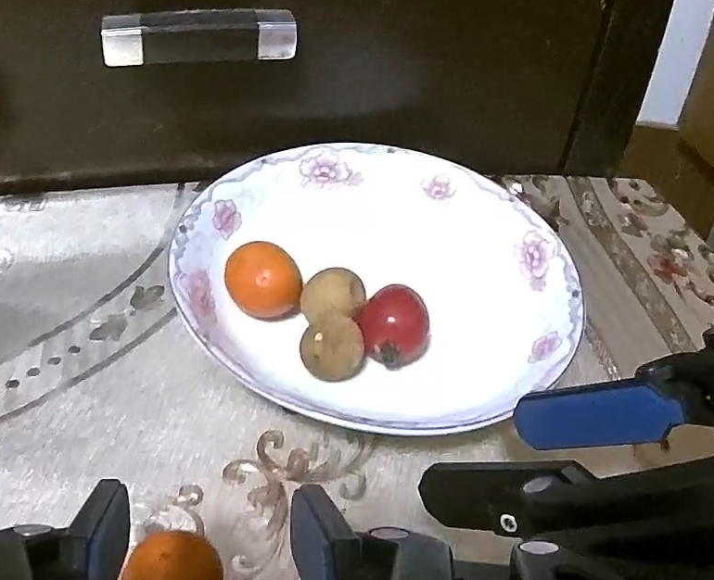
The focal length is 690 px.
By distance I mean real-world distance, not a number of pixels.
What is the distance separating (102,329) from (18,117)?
12.2 centimetres

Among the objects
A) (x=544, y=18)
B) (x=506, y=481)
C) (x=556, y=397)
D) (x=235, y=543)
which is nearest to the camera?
(x=506, y=481)

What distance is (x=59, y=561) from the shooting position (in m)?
0.095

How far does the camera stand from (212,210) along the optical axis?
1.023ft

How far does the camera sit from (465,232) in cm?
34.4

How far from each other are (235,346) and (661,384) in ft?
0.536

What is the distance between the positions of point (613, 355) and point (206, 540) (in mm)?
212

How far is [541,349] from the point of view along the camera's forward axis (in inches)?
11.11

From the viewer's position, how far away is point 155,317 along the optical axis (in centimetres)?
29.4

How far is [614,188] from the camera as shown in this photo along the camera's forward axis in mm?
420

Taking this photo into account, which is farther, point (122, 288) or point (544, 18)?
point (544, 18)

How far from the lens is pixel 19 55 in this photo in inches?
11.23

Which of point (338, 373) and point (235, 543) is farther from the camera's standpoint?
point (338, 373)

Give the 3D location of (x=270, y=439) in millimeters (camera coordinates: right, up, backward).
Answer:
(-32, -57, -258)

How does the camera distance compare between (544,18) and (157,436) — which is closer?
(157,436)

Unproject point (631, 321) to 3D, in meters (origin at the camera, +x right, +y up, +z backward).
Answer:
(0.144, -0.014, -0.338)

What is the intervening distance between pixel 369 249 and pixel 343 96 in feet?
0.274

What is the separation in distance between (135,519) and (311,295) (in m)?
0.113

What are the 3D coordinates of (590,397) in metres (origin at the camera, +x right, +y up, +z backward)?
(0.067, -0.029, -0.187)

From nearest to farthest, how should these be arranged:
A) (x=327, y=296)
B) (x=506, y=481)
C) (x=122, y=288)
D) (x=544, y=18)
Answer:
(x=506, y=481) → (x=327, y=296) → (x=122, y=288) → (x=544, y=18)

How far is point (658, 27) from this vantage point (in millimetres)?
360

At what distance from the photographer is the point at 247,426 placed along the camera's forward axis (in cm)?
26.1

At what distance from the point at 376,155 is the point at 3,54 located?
0.636 feet
